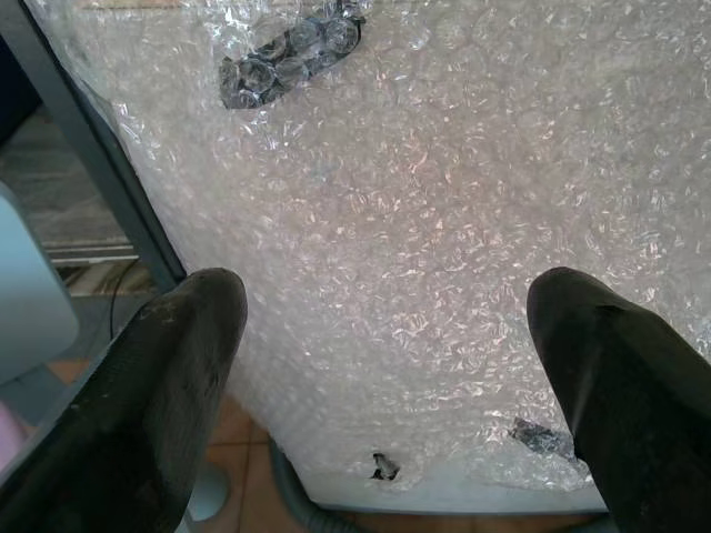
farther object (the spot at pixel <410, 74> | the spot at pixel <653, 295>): the spot at pixel <653, 295>
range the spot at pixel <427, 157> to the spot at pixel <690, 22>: 8.6 centimetres
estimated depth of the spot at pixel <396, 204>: 17.3 centimetres
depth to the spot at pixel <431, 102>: 15.0 centimetres
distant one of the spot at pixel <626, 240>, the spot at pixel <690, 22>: the spot at pixel <626, 240>
